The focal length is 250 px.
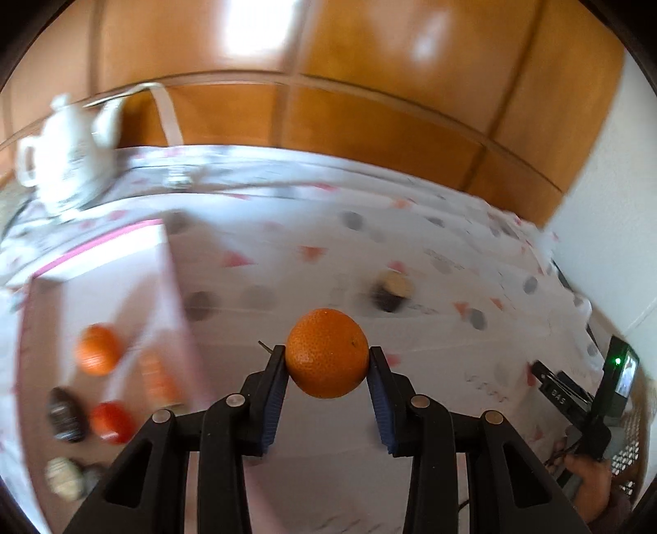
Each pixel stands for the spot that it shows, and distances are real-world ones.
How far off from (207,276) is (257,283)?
4.8cm

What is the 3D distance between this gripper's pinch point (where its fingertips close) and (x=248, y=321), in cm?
9.8

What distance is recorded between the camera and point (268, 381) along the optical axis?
8.4cm

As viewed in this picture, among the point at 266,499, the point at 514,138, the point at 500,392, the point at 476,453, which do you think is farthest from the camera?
the point at 514,138

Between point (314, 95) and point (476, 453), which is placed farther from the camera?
point (314, 95)

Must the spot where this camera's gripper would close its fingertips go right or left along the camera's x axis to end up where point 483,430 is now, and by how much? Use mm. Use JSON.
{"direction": "right", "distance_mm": 47}

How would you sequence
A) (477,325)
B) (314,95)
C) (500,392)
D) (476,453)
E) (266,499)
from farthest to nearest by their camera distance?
(314,95) > (477,325) > (500,392) > (266,499) > (476,453)

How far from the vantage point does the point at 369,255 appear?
0.973 feet

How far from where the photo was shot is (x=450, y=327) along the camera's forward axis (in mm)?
256

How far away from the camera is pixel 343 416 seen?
17.2 cm

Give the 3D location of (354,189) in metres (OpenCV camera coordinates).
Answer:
(0.038, -0.129, 0.319)

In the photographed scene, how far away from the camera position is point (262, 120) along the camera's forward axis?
1.101 ft

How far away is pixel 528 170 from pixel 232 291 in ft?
2.137

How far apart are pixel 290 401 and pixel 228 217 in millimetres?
211

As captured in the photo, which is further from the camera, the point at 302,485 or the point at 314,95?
the point at 314,95

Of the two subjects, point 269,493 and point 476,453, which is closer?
point 476,453

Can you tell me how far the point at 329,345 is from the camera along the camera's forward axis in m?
0.100

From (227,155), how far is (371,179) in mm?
239

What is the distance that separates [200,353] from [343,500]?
0.501 ft

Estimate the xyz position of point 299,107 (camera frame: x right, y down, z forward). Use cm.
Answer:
(-4.2, -28.5, 32.6)

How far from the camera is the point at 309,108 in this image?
329 millimetres

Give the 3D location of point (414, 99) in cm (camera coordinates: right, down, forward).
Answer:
(14.7, -31.1, 31.5)

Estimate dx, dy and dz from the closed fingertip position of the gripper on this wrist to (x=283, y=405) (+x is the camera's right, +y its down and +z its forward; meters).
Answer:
(-0.031, 0.052, 0.037)

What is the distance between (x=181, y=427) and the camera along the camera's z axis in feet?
0.203

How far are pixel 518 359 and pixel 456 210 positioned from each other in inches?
11.94

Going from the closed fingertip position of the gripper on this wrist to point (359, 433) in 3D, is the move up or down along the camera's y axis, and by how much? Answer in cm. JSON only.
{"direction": "down", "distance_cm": 7.5}

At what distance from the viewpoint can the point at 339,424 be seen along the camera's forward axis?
0.549 ft
